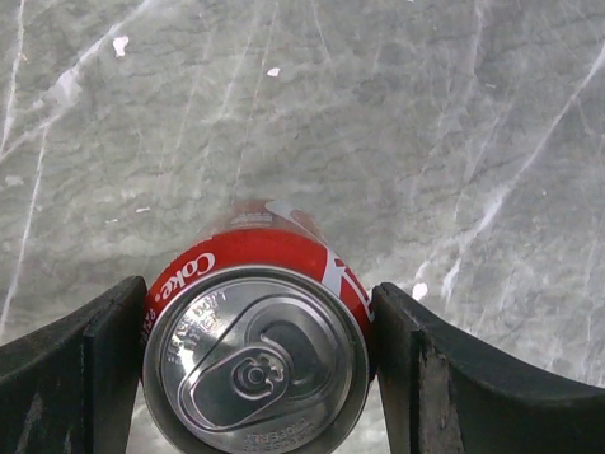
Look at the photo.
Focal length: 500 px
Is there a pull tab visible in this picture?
Yes, there is.

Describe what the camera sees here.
A red Coke can with a silver top is between two black gripper fingers at the bottom of the view. Behind it is a grey, marble-like surface with pale veins and a few small white specks.

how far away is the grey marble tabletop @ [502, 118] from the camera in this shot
about 25.5 cm

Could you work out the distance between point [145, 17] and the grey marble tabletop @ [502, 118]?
about 18.4 cm

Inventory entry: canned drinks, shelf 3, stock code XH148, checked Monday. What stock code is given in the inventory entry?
XH148

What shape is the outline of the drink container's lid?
Round

